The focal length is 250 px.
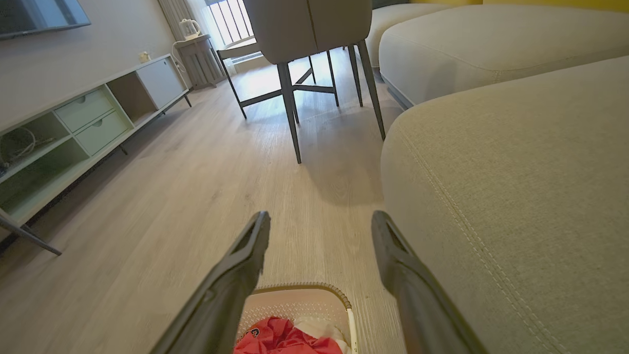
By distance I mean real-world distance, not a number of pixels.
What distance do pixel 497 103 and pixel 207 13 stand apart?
3.108 meters

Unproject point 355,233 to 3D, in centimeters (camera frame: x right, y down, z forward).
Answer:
(11.3, 15.4, 70.0)

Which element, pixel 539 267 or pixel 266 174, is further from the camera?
pixel 266 174

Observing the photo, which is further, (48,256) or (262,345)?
(48,256)

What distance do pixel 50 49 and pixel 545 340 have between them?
2.404m

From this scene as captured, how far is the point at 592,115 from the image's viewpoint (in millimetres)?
272

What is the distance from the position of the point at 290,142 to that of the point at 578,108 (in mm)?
1099

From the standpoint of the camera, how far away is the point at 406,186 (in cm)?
39.1

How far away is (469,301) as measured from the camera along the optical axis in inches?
9.49

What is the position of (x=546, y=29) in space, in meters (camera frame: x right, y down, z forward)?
(0.545, -0.347, 0.560)

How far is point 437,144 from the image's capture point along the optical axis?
36.3cm

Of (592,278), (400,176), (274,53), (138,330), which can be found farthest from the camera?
(274,53)

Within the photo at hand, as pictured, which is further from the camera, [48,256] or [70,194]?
[70,194]

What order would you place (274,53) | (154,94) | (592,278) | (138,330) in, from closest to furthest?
1. (592,278)
2. (138,330)
3. (274,53)
4. (154,94)

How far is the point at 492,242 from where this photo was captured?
239 mm

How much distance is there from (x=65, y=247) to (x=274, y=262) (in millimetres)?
1064

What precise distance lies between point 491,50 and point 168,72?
2403mm

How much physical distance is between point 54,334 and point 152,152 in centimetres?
128.8

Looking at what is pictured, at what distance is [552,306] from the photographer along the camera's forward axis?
185 millimetres

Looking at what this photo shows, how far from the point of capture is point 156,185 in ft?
4.340

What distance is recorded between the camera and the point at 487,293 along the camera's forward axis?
226 millimetres

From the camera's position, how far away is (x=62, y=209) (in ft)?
4.683

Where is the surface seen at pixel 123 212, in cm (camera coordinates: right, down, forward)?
(-90.0, 16.9, 118.6)
